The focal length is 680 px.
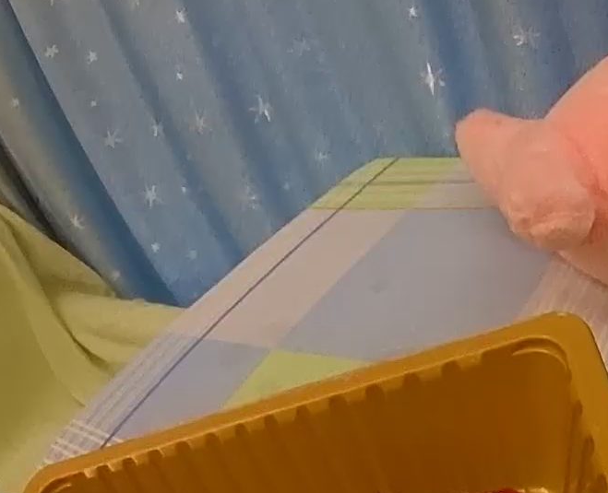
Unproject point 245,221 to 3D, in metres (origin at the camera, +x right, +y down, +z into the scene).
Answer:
(-0.078, -0.034, 0.926)

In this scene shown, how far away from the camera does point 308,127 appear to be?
0.80 metres

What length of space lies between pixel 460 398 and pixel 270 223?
66.8cm

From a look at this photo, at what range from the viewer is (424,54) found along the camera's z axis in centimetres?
61.8

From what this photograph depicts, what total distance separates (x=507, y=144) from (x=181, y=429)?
0.839ft

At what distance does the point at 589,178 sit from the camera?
289 mm

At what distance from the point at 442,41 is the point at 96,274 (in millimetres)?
891

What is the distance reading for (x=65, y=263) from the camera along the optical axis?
127.3 centimetres

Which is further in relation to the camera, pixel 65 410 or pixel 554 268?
pixel 65 410

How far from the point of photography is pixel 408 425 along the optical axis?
0.26 meters

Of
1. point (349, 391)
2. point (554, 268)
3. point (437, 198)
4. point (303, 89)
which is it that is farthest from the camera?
point (303, 89)

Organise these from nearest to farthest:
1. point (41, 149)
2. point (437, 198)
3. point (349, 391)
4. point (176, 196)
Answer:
1. point (349, 391)
2. point (437, 198)
3. point (176, 196)
4. point (41, 149)

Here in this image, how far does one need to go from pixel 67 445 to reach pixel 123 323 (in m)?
0.65

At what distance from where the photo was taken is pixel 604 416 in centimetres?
19.7

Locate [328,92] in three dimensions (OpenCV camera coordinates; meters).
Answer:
(0.022, -0.168, 0.744)

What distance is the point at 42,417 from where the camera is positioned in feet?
4.05

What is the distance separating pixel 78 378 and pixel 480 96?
91.7 cm

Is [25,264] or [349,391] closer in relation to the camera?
[349,391]

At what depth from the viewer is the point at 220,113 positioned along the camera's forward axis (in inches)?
33.19

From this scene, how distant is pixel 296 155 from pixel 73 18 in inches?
17.73

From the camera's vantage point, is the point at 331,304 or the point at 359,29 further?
the point at 359,29

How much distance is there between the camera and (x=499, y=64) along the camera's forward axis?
1.934 ft

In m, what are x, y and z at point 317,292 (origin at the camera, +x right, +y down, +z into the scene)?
(0.010, 0.032, 0.490)
